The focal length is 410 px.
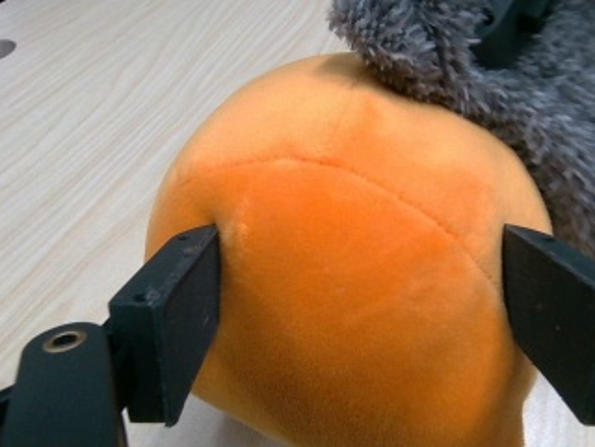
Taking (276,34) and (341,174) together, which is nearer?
(341,174)

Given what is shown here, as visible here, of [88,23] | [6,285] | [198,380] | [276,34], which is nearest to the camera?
[198,380]

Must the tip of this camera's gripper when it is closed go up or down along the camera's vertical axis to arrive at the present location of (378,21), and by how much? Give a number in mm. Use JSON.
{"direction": "up", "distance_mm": 60}

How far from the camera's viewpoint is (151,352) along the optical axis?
0.07 metres

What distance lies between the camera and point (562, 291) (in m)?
0.07

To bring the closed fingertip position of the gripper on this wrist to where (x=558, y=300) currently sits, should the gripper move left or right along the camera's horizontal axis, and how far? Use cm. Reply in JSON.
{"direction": "right", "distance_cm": 3.1}

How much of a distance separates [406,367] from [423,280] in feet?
0.06

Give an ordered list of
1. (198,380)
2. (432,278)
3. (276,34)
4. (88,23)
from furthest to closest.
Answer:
(88,23) → (276,34) → (198,380) → (432,278)

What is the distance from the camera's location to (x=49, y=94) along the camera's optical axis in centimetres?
31.8

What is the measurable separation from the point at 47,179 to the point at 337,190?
23.5 cm

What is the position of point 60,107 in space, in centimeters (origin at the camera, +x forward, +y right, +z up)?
(30.5, -17.2, 8.5)

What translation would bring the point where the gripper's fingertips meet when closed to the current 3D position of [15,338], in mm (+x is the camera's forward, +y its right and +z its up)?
(72, -141, -43)

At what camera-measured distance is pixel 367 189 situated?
0.261 feet

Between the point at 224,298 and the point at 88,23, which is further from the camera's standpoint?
the point at 88,23

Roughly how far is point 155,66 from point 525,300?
0.33m

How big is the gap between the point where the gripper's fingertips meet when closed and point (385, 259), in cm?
3.5

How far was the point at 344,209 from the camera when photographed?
0.08 m

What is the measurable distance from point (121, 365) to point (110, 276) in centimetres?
15.0

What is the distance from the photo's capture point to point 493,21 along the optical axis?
103 millimetres

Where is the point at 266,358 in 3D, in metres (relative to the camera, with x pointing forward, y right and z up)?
(0.087, -0.006, -0.029)

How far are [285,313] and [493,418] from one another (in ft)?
0.16

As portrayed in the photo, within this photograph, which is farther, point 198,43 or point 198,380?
point 198,43

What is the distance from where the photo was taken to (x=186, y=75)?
31.6 centimetres

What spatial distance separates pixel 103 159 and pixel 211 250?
20.8 centimetres

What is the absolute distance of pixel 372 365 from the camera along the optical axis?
0.261ft

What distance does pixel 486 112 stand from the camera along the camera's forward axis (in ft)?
0.36

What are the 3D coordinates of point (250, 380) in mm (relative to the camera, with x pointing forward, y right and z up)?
(91, -10, -35)
